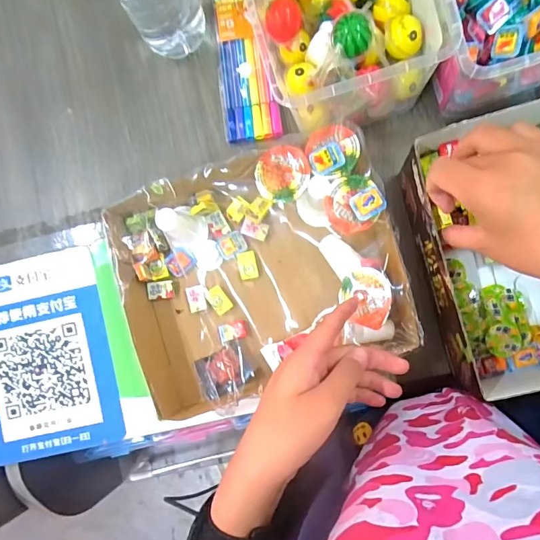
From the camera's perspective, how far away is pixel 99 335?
42.6cm

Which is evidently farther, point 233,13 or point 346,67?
point 233,13

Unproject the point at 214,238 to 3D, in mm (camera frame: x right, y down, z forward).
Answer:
(-52, -29, 414)

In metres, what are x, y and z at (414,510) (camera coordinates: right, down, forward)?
(0.076, 0.125, 0.200)

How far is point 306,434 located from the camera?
253mm

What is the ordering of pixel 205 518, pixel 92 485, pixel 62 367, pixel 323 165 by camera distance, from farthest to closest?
pixel 92 485, pixel 62 367, pixel 323 165, pixel 205 518

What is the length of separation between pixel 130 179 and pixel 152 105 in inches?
3.07

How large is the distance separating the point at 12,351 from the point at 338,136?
0.38 metres

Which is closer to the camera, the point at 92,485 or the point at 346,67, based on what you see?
the point at 346,67

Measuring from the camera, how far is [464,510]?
0.20 m

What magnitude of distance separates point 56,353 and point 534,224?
0.43m

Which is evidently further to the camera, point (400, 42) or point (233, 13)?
point (233, 13)

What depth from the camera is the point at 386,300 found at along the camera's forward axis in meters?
0.34

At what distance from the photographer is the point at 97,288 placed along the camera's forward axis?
0.43 m

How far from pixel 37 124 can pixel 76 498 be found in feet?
1.41

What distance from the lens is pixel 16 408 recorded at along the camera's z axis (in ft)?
1.41

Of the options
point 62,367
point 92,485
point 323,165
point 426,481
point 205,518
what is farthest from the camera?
point 92,485

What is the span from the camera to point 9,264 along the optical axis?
0.45 meters

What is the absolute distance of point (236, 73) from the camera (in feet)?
1.40

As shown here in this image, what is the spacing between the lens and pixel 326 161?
0.35 metres

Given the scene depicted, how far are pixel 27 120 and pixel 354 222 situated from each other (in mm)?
356

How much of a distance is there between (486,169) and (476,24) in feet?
0.57

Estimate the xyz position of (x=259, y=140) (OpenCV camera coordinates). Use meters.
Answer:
(-0.009, -0.124, 0.425)
